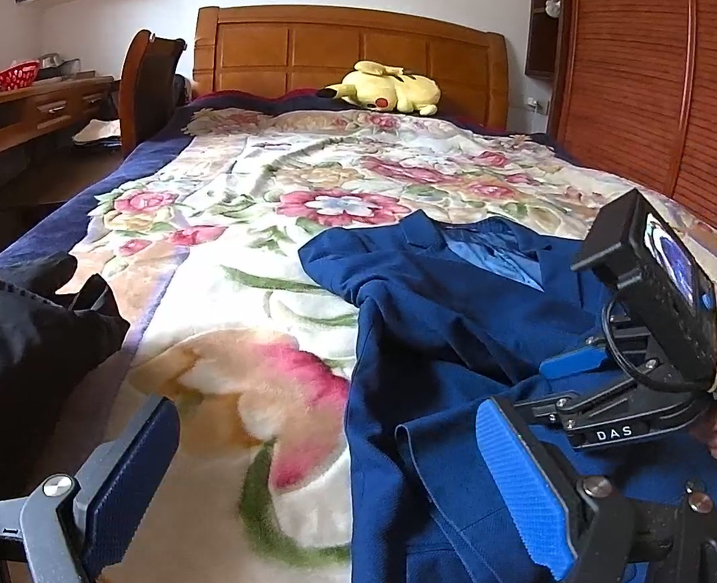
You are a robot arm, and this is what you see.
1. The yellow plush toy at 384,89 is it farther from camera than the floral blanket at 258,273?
Yes
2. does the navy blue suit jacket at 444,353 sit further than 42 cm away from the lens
No
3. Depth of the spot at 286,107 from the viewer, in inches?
The camera is 55.0 in from the spot at 286,107.
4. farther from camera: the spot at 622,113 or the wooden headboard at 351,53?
I'd go with the wooden headboard at 351,53.
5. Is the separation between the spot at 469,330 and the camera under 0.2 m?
No
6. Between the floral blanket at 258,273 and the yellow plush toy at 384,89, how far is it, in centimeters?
~128.4 cm
